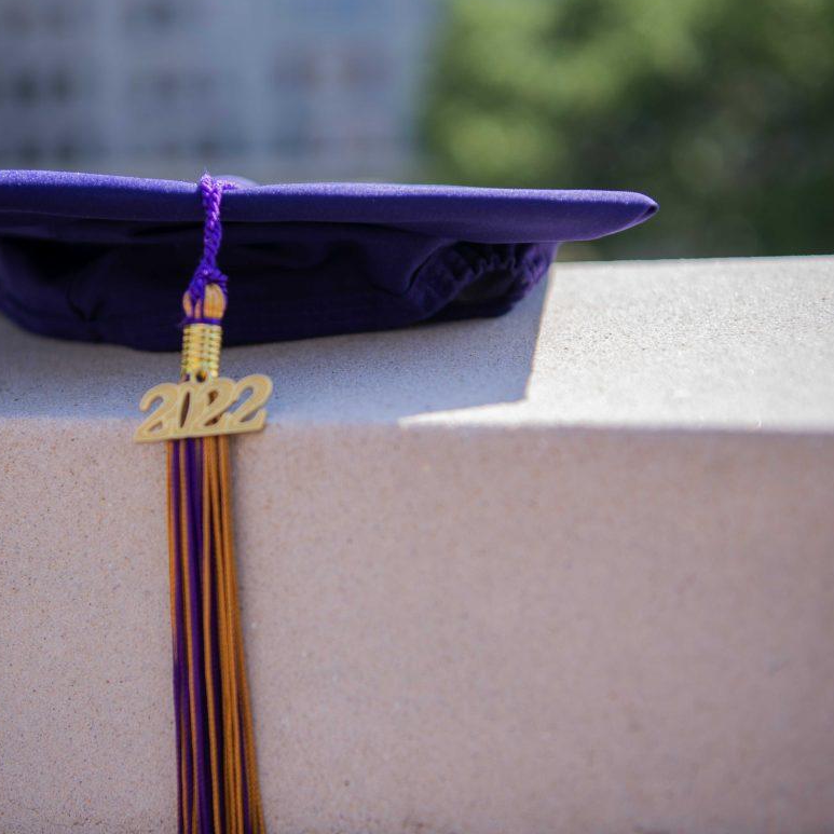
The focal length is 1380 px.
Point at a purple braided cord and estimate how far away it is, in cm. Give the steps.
Location: (209, 241)
Opposite edges: (200, 302), (209, 173)
Size in the image = sqrt((209 - 200)^2 + (302 - 173)^2) = 129 px
True size: about 3.6 cm
Depth = focal length * true size / size in the image = 1380 * 3.6 / 129 = 38.5 cm
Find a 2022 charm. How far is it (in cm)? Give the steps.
Location: (204, 408)
Opposite edges: (142, 419), (272, 392)
Size in the image = sqrt((272 - 142)^2 + (419 - 392)^2) = 133 px
True size: about 3.6 cm
Depth = focal length * true size / size in the image = 1380 * 3.6 / 133 = 37.4 cm
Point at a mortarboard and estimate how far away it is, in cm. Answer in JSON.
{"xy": [265, 247], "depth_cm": 41.8}
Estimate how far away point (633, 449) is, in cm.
35.4
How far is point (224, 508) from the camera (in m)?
0.370
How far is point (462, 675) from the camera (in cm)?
37.2
